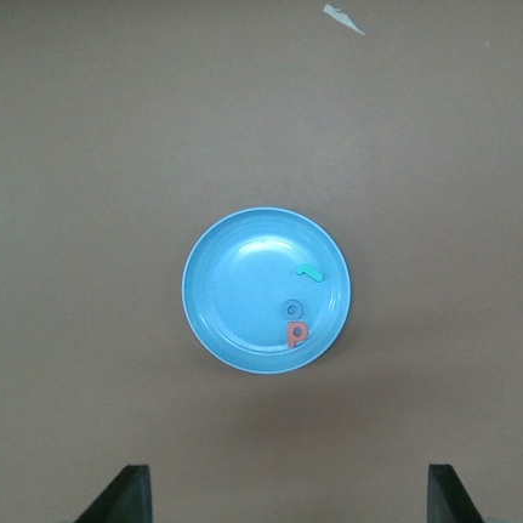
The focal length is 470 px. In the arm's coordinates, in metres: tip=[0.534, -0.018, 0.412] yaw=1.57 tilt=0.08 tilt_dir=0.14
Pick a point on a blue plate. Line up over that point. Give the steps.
Blue plate: at (220, 303)
Spot straight below the gripper: (308, 290)
Error right in the picture ≈ -0.106 m
Error up in the picture ≈ -0.014 m
Picture right, in the arm's axes = (cos(yaw), sin(yaw)) = (cos(1.57), sin(1.57)) = (0.001, 1.000)
Picture up, in the arm's axes = (-sin(yaw), cos(yaw)) = (-1.000, 0.001)
Move = error right × picture right + error up × picture up = -0.106 × (0.001, 1.000) + (-0.014) × (-1.000, 0.001) = (0.014, -0.106) m
New position = tip + move = (0.534, -0.018) + (0.014, -0.106) = (0.548, -0.124) m
Length of the move = √(0.014² + (-0.106)²) = 0.107 m
Lined up before the move (within 0.02 m)? 0.107 ≥ 0.02, so no
